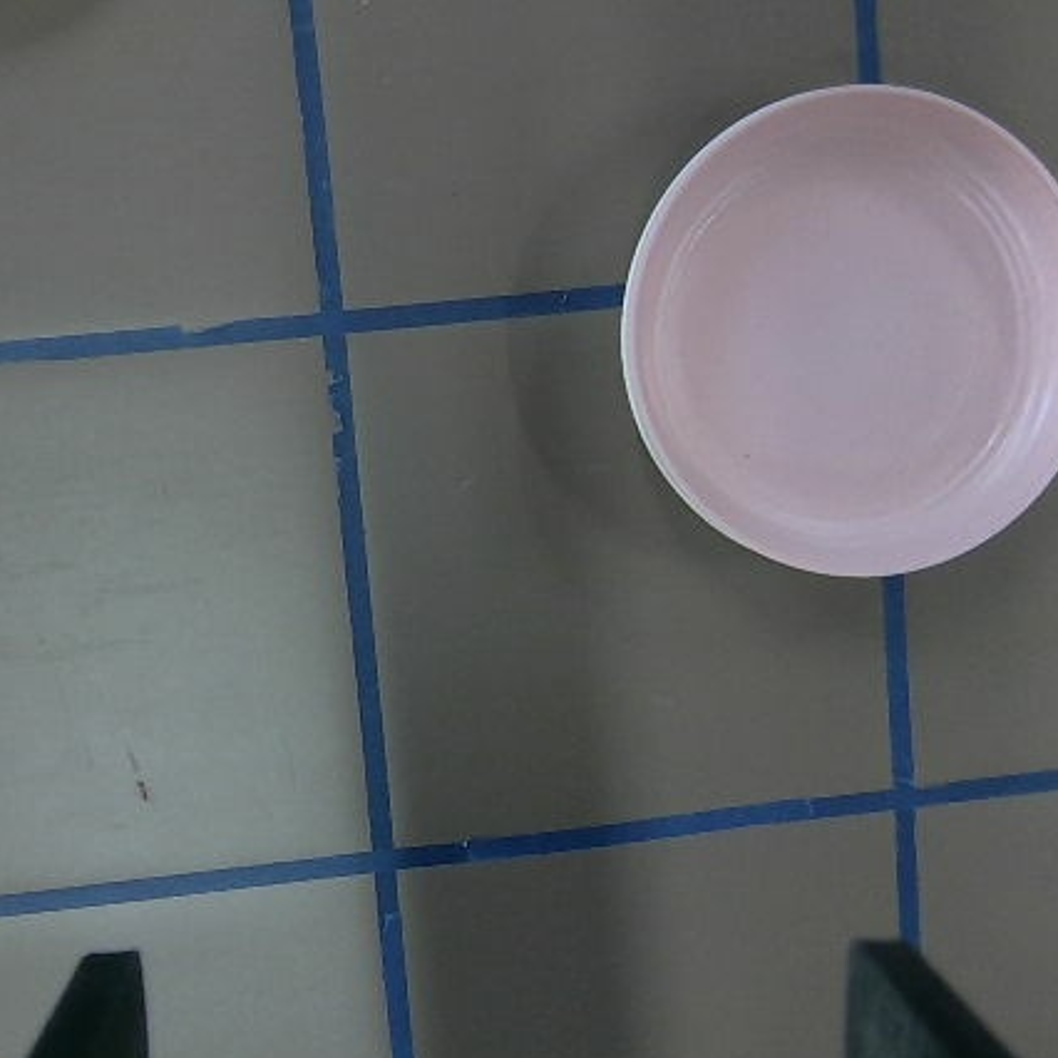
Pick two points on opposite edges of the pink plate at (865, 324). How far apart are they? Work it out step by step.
True size ≈ 20.2 cm
Opposite edges: (863, 88), (863, 574)
Size in the image = 574 − 88 = 486 px
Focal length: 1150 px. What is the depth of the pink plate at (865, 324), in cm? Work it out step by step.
Distance = focal length × true size ÷ size in the image = 1150 × 20.2 ÷ 486 = 47.8 cm
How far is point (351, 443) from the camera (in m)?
0.503
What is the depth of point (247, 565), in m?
0.505
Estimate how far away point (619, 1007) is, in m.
0.536
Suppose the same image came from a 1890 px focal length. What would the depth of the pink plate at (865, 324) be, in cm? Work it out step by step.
Distance = focal length × true size ÷ size in the image = 1890 × 20.2 ÷ 486 = 78.6 cm
